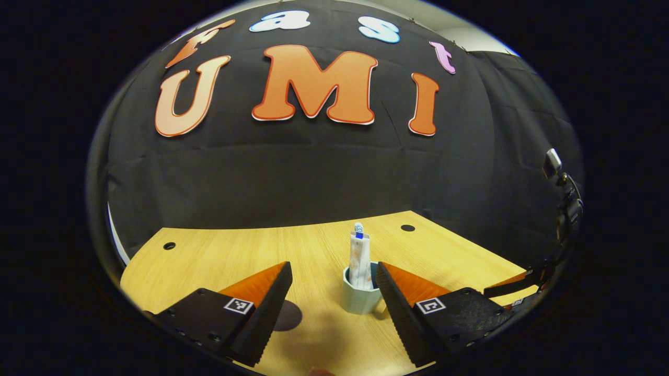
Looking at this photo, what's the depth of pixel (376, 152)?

roughly 0.58m

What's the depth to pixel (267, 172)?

roughly 0.50m

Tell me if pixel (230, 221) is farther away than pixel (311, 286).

yes

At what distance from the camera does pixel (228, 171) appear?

roughly 0.45m

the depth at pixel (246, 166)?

roughly 0.47m

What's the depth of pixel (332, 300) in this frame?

roughly 0.29m

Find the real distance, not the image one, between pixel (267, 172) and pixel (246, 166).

roughly 0.07m

